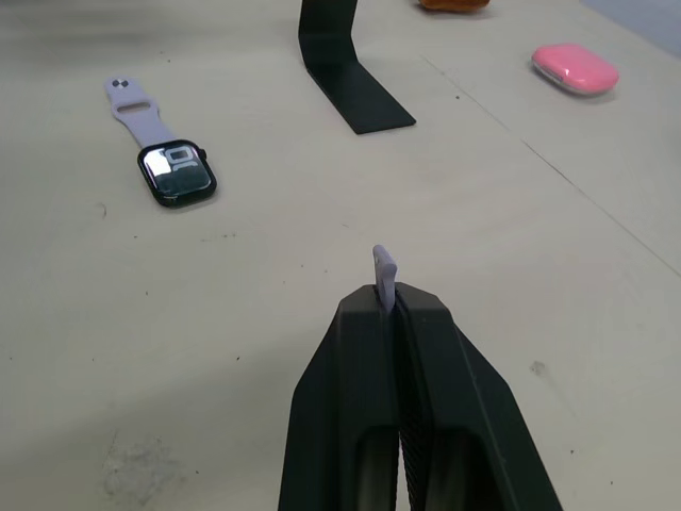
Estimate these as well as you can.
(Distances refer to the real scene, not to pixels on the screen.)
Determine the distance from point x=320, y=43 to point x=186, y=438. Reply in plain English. ~0.317m
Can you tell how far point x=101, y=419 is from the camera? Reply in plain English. Approximately 0.160m.
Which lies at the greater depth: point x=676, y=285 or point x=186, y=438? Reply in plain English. Point x=676, y=285 lies farther out.
